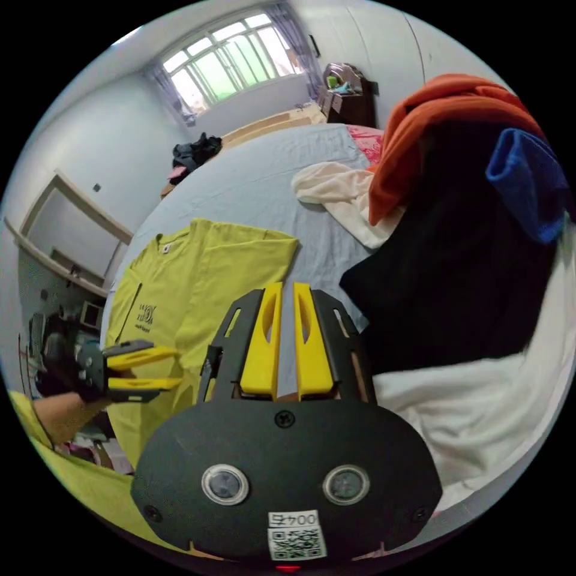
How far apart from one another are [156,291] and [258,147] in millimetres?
721

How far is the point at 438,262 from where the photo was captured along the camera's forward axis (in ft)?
0.29

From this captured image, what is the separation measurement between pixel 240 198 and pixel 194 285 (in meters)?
0.28

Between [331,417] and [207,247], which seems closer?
[331,417]

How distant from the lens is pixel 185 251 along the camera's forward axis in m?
0.42

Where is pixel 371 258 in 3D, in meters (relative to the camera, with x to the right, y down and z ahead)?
(0.090, -0.038, 0.168)

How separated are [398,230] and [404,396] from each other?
15.3cm

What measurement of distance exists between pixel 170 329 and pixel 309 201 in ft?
1.42

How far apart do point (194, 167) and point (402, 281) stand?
274.1cm

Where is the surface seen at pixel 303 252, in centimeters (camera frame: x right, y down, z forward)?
(2.5, -7.3, 29.8)

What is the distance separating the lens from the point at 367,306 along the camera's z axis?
0.509ft

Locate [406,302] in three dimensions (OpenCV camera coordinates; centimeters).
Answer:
(8.9, 0.8, 10.8)

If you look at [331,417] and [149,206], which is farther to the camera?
[149,206]

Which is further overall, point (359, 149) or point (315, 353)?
point (359, 149)

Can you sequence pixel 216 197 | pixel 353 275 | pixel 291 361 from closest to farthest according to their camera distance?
pixel 353 275
pixel 291 361
pixel 216 197

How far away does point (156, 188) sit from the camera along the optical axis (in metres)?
2.15

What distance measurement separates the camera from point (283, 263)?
11.52 inches

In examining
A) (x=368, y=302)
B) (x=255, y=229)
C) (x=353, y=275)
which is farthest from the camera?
(x=255, y=229)

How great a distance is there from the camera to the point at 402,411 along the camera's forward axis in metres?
0.11

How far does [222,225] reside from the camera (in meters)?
0.39

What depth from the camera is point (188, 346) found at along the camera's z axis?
0.29m

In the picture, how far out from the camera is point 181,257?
416mm

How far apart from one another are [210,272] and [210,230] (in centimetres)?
14.6
